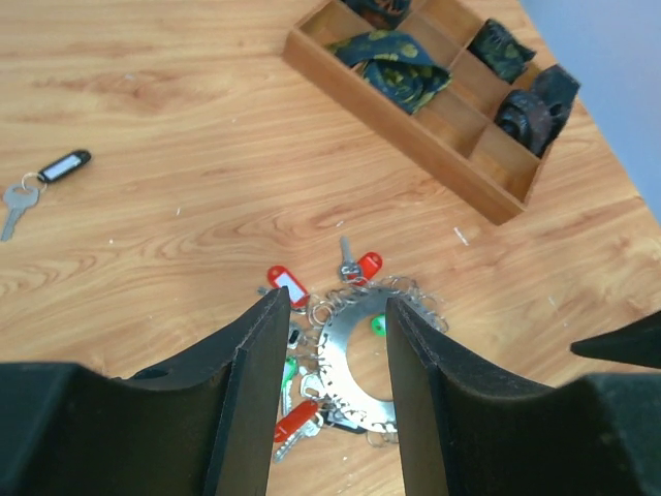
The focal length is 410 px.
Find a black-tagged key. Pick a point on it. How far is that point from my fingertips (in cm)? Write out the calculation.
Where the fingertips would meet: pixel (334, 302), depth: about 14.9 cm
Black-tagged key: pixel (76, 159), depth: about 36.7 cm
Forward = object depth - fingertip depth = 36.7 - 14.9 = 21.8 cm
Right of the fingertips: about -23.9 cm
Down from the fingertips: about -10.3 cm
Distance = sqrt(forward^2 + right^2 + down^2) = sqrt(21.8^2 + (-23.9)^2 + (-10.3)^2) = 33.9 cm
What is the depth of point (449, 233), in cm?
48.8
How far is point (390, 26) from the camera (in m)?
0.497
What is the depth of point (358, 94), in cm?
47.5
